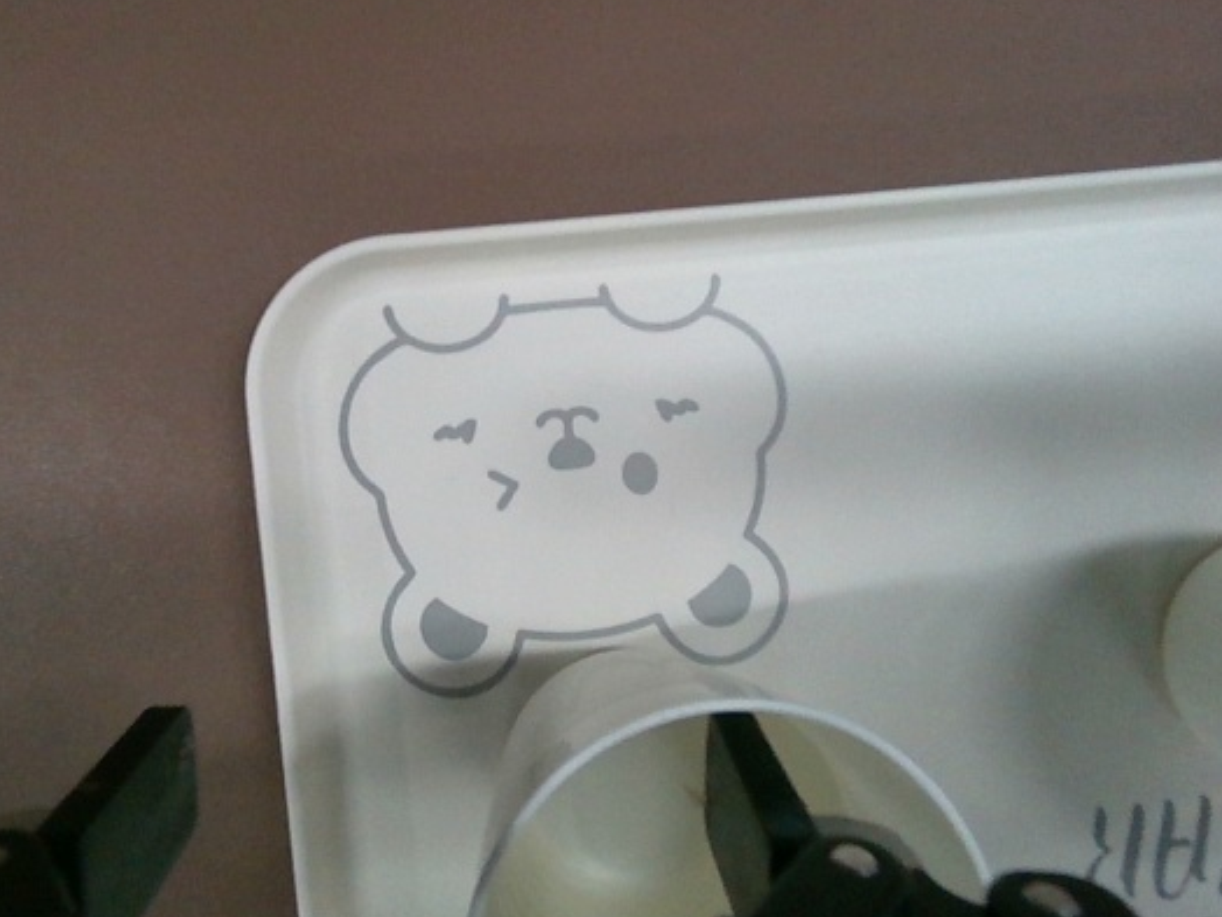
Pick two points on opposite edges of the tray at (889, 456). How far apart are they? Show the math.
True size ≈ 21.7 cm
Edges: (264, 572), (1194, 561)
Apparent size = √((1194 − 264)² + (572 − 561)²) = 930 px
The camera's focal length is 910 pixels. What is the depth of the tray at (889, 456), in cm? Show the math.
Distance = focal length × true size ÷ apparent size = 910 × 21.7 ÷ 930 = 21.2 cm
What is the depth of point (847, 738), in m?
0.194
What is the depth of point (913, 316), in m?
0.212
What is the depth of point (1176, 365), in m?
0.214
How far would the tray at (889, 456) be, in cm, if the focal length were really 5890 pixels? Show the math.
Distance = focal length × true size ÷ apparent size = 5890 × 21.7 ÷ 930 = 137.4 cm
